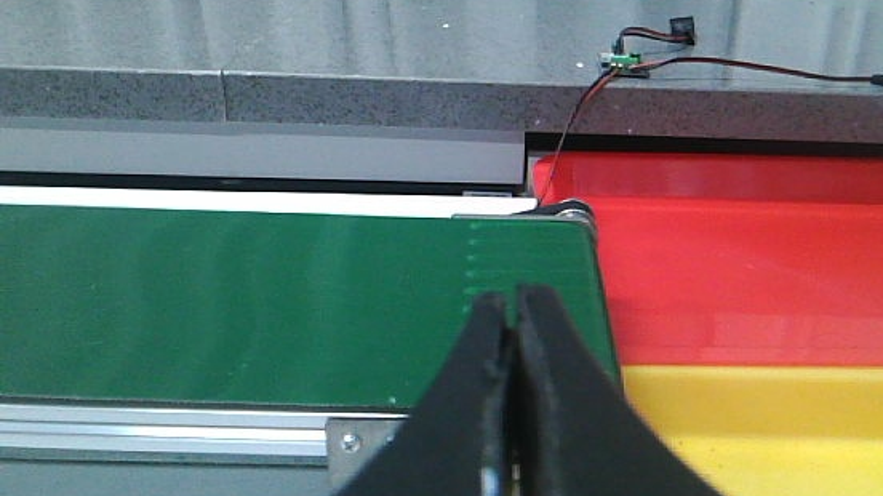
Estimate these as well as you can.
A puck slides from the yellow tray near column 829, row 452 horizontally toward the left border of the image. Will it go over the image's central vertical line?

Yes.

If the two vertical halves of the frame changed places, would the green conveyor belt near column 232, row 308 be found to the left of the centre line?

No.

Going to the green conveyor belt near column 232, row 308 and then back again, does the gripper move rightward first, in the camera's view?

No.

